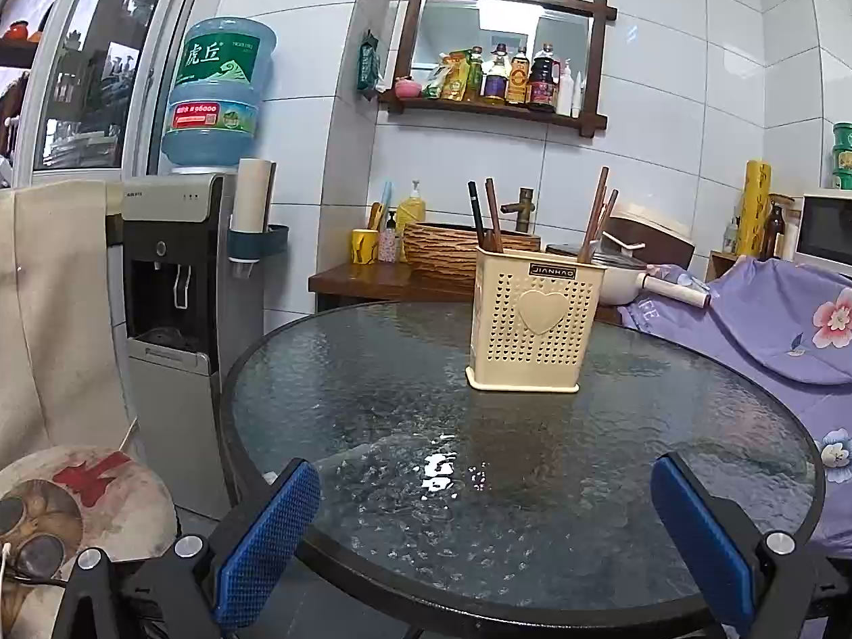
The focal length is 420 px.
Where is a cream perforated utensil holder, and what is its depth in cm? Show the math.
Location: (533, 313)
Edges: (529, 391), (542, 254)
Span in the image = √((542 - 529)² + (391 - 254)²) = 138 px
Actual span ≈ 16.0 cm
Depth = focal length × actual span / span in the image = 420 × 16.0 / 138 = 48.7 cm
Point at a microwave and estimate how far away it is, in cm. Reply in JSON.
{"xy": [830, 230], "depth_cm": 85.2}
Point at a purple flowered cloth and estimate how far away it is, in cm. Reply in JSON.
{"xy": [834, 349], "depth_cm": 69.2}
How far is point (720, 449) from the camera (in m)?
0.387
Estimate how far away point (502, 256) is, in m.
0.423
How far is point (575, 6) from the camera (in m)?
1.105
